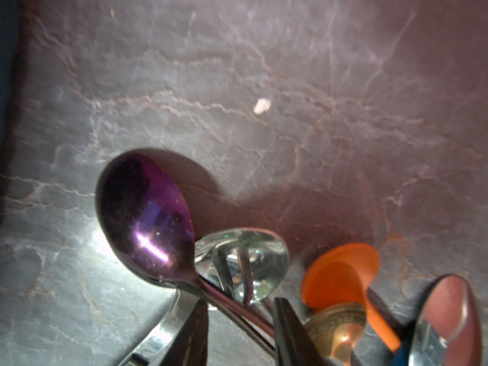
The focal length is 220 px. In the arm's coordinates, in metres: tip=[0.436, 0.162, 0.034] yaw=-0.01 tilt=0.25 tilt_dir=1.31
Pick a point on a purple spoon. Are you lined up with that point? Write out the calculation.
Purple spoon: at (146, 217)
Going straight down, the gripper lands at: (240, 292)
Gap right in the picture ≈ -0.040 m
Gap up in the picture ≈ 0.039 m
Picture right, in the arm's axes = (cos(yaw), sin(yaw)) = (cos(-0.01), sin(-0.01)) = (1.000, -0.010)
Picture up, in the arm's axes = (-sin(yaw), cos(yaw)) = (0.010, 1.000)
Move = gap right × picture right + gap up × picture up = -0.040 × (1.000, -0.010) + 0.039 × (0.010, 1.000) = (-0.040, 0.039) m
Target = tip + move = (0.436, 0.162) + (-0.040, 0.039) = (0.396, 0.201) m
Length of the move = √((-0.040)² + 0.039²) = 0.056 m
Lined up (within 0.02 m)? 0.056 ≥ 0.02, so no
